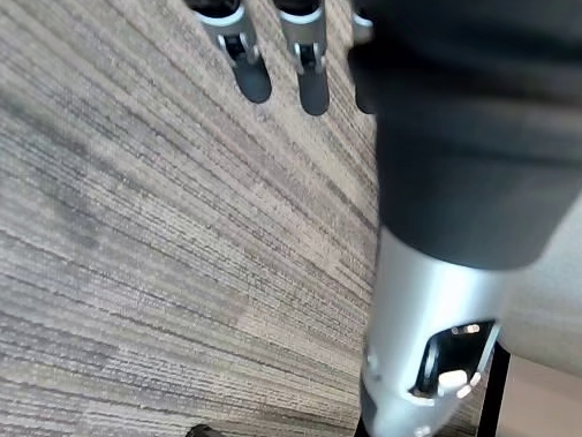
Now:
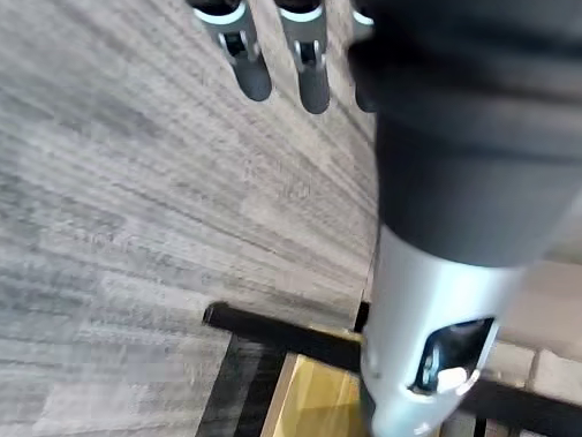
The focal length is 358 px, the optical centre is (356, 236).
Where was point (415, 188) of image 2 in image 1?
on the gripper
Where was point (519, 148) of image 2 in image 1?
on the gripper
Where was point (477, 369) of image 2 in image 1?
on the gripper
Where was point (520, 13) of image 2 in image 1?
on the gripper
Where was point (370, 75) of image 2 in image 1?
on the gripper
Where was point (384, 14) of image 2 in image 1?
on the gripper
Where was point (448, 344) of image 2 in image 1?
on the gripper
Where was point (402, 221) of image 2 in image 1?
on the gripper
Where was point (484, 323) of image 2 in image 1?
on the gripper
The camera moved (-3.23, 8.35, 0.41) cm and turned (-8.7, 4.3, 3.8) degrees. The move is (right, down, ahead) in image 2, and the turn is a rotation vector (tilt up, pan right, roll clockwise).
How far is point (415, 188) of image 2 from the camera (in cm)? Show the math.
Match in image 1: it moves with the camera, so can't triangulate
Estimated depth ≈ 7.2 cm
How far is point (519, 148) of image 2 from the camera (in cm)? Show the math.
Match in image 1: it moves with the camera, so can't triangulate
Estimated depth ≈ 6.1 cm
